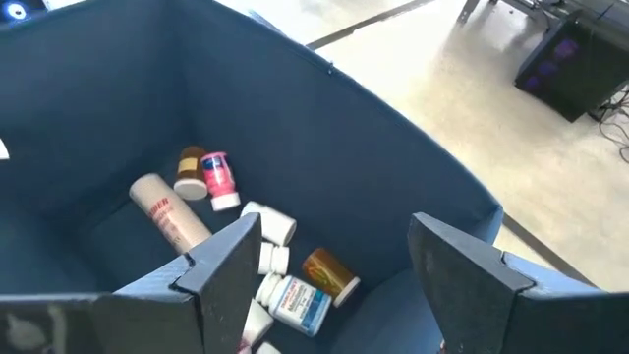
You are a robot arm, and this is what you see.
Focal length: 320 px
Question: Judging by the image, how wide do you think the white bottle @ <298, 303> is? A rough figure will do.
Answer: 5 centimetres

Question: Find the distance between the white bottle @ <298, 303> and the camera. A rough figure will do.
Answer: 37 centimetres

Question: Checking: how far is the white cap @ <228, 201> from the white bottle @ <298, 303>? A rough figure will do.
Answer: 16 centimetres

